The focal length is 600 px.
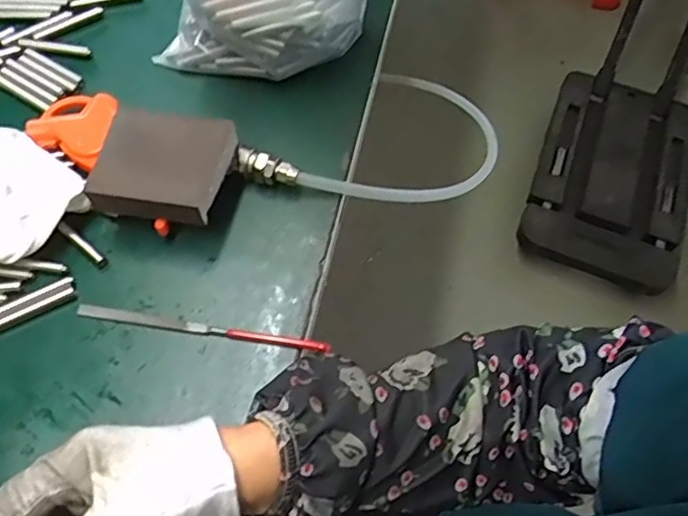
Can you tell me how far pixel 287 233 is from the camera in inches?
16.24

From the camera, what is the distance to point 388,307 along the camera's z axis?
1.326 m

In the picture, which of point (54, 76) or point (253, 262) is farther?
point (54, 76)

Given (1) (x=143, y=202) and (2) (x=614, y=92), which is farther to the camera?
(2) (x=614, y=92)

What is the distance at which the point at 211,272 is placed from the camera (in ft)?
1.308

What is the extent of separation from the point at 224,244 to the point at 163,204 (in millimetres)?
52

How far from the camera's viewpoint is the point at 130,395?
0.360m

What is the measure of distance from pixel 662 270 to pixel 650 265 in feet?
0.075

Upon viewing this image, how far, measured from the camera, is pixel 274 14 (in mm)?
395

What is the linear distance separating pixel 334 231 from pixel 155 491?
0.689 feet

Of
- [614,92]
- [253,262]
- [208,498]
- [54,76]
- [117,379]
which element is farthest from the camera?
[614,92]

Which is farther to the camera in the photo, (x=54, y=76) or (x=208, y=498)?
(x=54, y=76)

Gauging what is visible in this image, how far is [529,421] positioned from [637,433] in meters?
0.061

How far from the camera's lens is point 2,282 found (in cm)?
38.6

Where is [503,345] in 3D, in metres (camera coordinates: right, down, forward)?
(0.091, 0.050, 0.347)

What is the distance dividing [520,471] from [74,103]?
1.293 ft

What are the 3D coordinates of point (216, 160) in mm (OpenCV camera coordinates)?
(-81, -62, 384)

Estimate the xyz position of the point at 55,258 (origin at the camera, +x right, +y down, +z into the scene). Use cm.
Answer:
(-18.9, 0.0, 39.6)

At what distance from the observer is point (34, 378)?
364 mm

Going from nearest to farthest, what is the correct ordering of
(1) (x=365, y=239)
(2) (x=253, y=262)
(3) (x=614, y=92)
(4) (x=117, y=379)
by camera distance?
(4) (x=117, y=379)
(2) (x=253, y=262)
(1) (x=365, y=239)
(3) (x=614, y=92)

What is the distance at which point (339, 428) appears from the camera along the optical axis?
304 mm

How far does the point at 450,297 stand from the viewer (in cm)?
130.4

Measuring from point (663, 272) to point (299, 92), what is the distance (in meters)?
0.983
